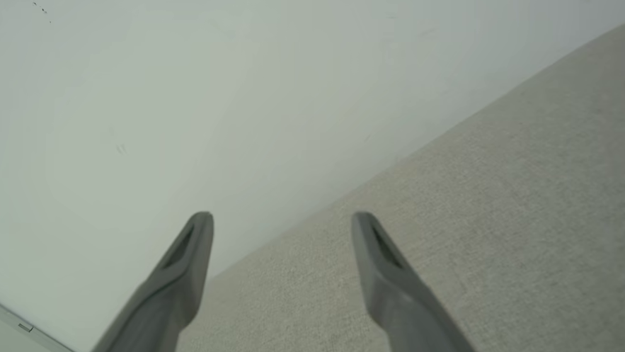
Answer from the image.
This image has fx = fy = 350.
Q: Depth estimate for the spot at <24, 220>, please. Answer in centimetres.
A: 72.3
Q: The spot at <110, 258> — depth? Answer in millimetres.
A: 765
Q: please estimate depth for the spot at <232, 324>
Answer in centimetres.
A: 38.1
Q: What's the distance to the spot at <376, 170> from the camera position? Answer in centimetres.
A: 66.6
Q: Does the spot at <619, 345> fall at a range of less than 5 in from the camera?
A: No.
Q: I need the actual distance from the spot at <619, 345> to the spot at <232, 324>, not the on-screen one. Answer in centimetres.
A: 33.4
